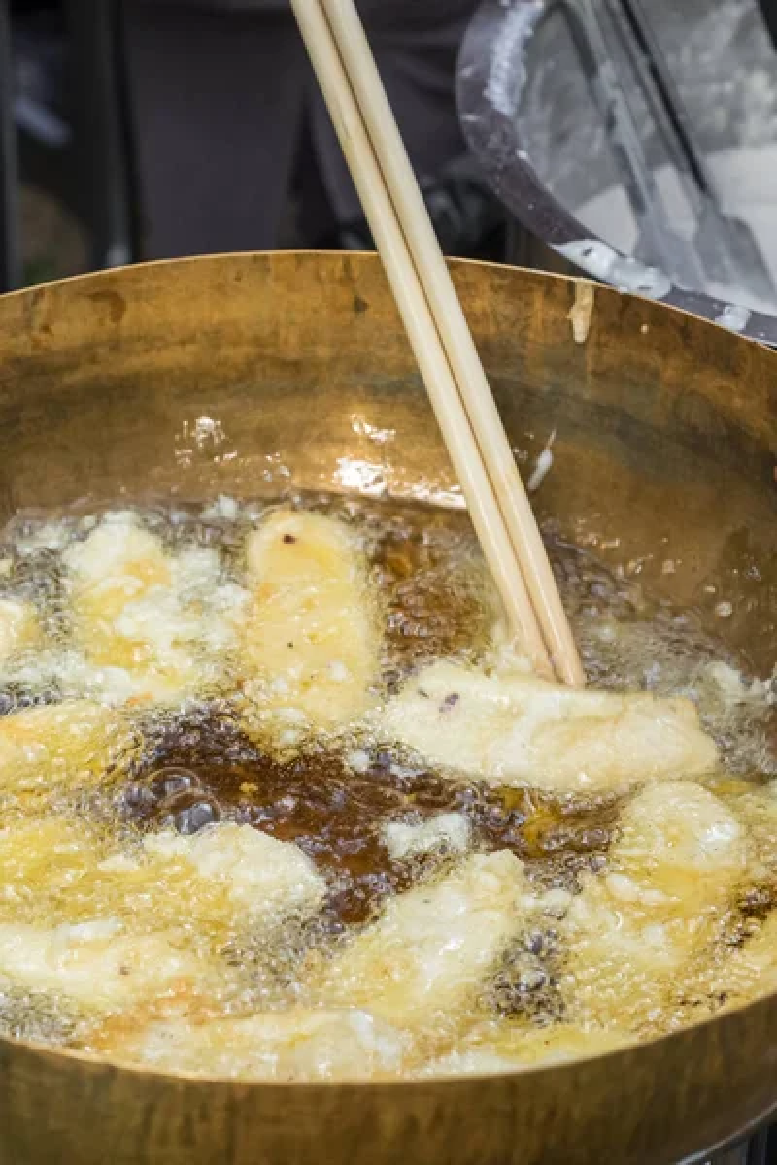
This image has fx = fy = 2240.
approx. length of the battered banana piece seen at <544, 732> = 11.5 centimeters.
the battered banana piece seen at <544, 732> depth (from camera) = 77.6 centimeters.
